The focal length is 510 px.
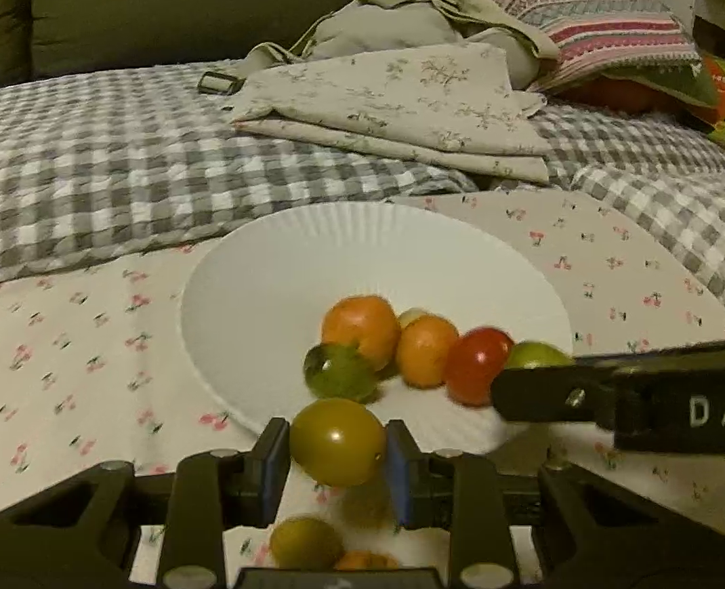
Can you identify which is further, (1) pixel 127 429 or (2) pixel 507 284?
(2) pixel 507 284

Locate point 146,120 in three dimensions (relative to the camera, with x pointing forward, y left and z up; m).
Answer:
(0.434, 0.206, 0.169)

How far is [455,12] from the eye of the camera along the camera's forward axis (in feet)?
2.071

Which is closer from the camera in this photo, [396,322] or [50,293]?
[396,322]

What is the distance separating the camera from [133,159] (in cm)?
37.5

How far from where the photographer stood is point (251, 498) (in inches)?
3.83

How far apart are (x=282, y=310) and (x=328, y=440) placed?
162mm

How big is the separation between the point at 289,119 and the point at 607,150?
370mm

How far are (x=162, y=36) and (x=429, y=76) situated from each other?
463 millimetres

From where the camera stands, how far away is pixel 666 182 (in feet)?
1.362

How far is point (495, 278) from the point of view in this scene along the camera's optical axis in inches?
12.40

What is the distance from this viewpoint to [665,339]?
0.306m

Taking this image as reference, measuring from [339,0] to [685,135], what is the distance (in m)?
0.611

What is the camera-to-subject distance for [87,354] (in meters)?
0.271

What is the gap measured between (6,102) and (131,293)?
51.2 cm

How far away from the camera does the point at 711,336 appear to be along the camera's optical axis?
30.0 centimetres

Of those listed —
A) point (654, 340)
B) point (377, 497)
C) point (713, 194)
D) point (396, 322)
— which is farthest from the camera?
point (713, 194)

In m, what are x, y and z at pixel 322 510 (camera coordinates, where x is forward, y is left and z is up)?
(0.212, 0.017, -0.096)

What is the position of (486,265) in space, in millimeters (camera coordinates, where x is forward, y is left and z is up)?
(322, -81, 19)

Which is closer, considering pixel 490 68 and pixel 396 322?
pixel 396 322

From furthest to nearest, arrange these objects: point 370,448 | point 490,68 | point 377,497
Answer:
point 490,68 > point 377,497 > point 370,448

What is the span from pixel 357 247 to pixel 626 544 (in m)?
0.290

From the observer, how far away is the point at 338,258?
33.5 cm
